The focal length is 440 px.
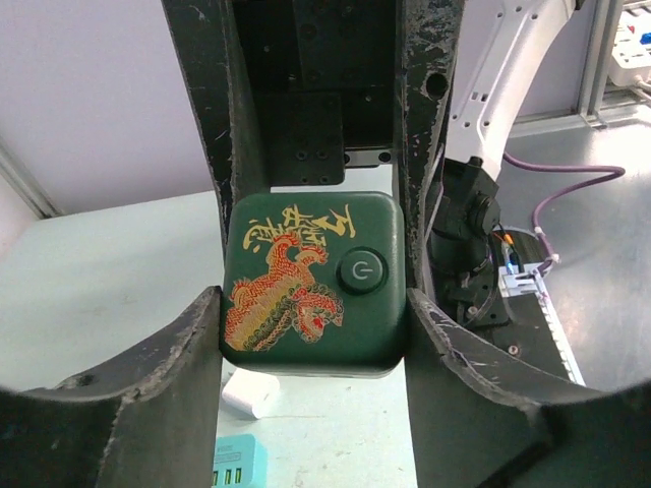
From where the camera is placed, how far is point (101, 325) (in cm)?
59.7

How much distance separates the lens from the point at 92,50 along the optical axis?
679mm

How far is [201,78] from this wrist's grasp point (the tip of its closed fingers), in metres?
0.089

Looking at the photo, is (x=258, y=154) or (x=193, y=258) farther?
(x=193, y=258)

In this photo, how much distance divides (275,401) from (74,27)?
623mm

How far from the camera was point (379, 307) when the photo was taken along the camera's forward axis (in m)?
0.127

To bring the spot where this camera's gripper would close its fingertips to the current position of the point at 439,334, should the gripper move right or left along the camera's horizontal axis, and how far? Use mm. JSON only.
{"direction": "right", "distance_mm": 28}

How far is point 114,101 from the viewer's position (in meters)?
0.736

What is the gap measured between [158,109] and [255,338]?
717mm

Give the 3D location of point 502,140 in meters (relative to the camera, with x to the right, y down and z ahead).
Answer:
(0.173, -0.101, 0.425)

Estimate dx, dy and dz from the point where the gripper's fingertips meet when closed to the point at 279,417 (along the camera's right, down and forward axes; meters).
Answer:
(-0.045, 0.158, 0.294)

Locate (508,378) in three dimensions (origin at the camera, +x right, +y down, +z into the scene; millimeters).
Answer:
(30, 23, 73)

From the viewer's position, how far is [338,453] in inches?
15.89

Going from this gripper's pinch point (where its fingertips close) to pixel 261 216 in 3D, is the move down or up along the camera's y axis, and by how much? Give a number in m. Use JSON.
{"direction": "up", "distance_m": 0.027}

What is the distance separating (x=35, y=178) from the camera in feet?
2.785

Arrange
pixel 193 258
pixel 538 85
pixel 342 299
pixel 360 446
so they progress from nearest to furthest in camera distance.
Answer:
pixel 342 299
pixel 360 446
pixel 193 258
pixel 538 85

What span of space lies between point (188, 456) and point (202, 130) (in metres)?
0.113

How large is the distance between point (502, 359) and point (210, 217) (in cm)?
68.4

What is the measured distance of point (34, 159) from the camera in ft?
2.689

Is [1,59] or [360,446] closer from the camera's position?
[360,446]

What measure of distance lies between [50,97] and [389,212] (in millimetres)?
805

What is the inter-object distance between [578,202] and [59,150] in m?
0.866

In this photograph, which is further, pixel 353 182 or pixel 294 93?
pixel 353 182

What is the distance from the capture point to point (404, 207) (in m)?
0.156

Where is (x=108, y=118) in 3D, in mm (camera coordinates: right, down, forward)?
(-378, -218, 757)

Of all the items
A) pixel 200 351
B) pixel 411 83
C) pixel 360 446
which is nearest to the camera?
pixel 200 351

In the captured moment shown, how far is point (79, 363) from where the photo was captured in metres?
0.556
